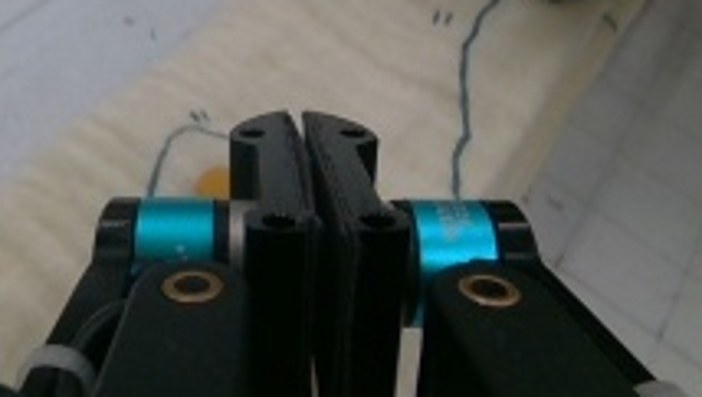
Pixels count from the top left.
**Question:** How far does the camera sit from the cloth seen at <319, 27>?
**Answer:** 13.7 centimeters

**Question:** Say the depth of the spot at pixel <516, 352>.
**Answer:** 6.6 centimeters

**Question:** Tell me which of the spot at pixel <162, 4> and the spot at pixel <287, 333> is more distant from the lens.
**Answer:** the spot at pixel <162, 4>

**Question:** Which is closest to the camera between the spot at pixel <336, 313> and the spot at pixel <4, 136>?
**Answer:** the spot at pixel <336, 313>

**Question:** Based on this photo, what's the distance between the cloth seen at <319, 27> and the spot at pixel <27, 205>?
**Answer:** 6.7 centimeters

**Question:** The spot at pixel <319, 329> — depth?
**Answer:** 8.6 centimeters

